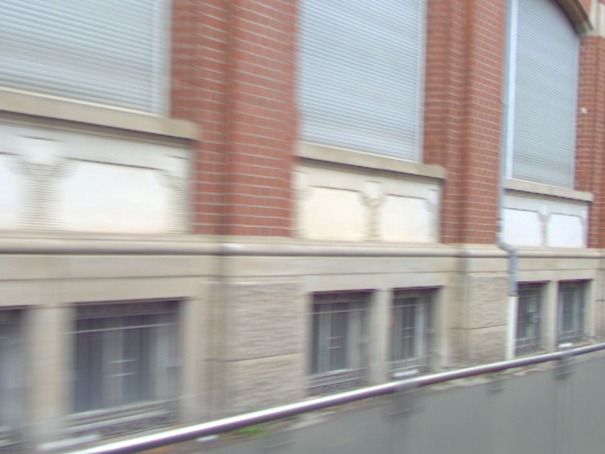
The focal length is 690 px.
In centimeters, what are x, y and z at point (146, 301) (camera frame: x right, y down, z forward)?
(-112, 52, 489)

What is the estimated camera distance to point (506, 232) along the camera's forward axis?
9465 mm

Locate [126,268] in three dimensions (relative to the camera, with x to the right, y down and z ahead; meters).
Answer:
(-1.19, 0.27, 4.56)

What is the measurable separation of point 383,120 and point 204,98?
2859 mm

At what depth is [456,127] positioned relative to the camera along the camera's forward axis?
8.25 meters

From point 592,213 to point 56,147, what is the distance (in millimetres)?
9494

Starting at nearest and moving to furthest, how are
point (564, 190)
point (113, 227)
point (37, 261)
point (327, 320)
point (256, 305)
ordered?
1. point (37, 261)
2. point (113, 227)
3. point (256, 305)
4. point (327, 320)
5. point (564, 190)

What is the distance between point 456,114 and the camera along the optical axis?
8.24 metres

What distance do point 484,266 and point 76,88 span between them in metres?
5.32

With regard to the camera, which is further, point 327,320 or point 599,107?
point 599,107

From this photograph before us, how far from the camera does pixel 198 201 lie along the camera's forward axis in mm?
5238

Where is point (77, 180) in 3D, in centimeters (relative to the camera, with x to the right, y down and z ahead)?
(-151, -31, 448)

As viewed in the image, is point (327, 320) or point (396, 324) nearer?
point (327, 320)

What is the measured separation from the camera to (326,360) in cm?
670

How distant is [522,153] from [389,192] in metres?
3.56

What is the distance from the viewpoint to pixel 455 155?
8.26 meters

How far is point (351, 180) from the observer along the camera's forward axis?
685 centimetres

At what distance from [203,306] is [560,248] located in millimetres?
6768

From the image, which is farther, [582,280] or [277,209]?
[582,280]

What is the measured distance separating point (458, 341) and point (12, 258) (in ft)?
18.1

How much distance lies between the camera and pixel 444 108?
8181mm

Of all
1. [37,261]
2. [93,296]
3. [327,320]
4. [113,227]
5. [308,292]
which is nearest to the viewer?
[37,261]

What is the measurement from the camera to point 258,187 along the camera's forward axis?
5.56 meters
